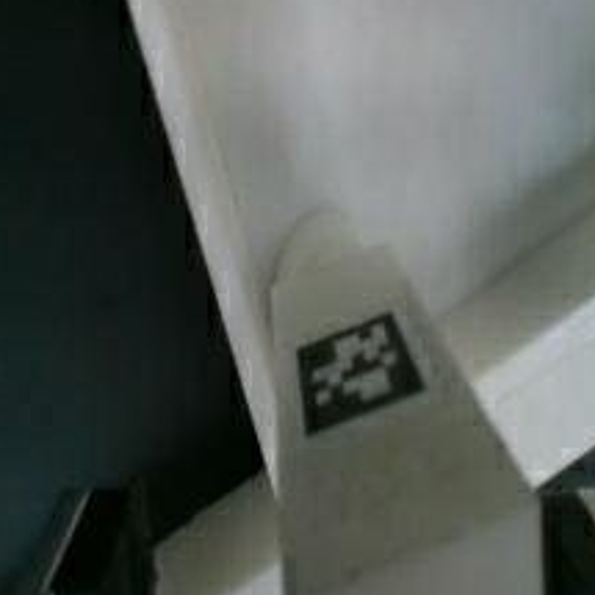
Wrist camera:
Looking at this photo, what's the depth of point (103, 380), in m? 0.144
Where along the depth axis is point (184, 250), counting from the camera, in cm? 13.7
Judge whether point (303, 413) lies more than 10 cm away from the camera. no
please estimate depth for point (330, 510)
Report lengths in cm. 6.1
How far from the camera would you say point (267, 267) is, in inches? 5.4
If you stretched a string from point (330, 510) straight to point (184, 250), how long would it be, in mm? 90
